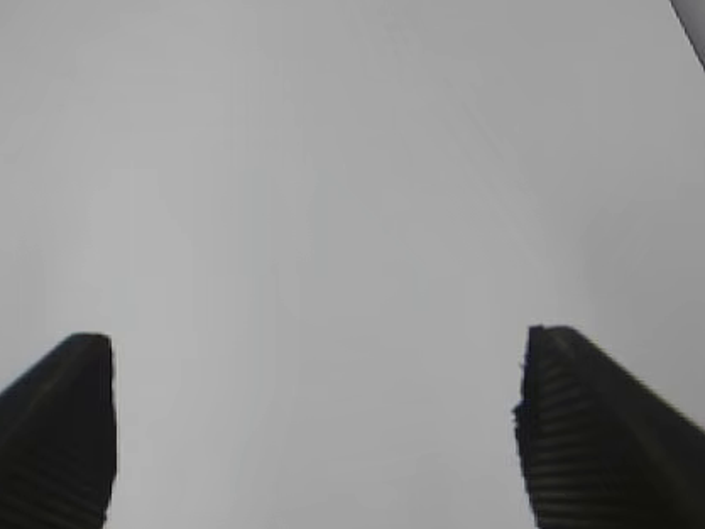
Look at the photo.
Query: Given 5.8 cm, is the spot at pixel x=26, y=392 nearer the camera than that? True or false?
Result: false
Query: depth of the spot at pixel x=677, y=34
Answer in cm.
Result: Roughly 52.3 cm from the viewpoint.
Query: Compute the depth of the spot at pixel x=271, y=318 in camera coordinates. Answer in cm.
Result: The depth is 39.0 cm.
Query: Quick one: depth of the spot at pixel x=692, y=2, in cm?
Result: Estimated at 57.9 cm.
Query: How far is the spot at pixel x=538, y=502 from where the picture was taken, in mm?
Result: Looks like 117 mm.
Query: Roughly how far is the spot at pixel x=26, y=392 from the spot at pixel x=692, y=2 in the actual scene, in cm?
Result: Around 58.9 cm, point to point.
